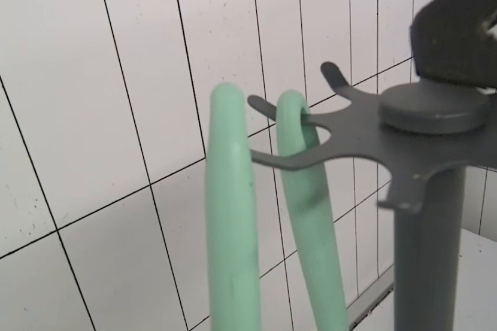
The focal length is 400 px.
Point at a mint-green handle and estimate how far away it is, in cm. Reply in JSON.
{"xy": [232, 226], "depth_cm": 8.6}
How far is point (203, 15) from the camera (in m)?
0.337
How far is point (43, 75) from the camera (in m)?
0.274
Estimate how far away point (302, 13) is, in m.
0.404
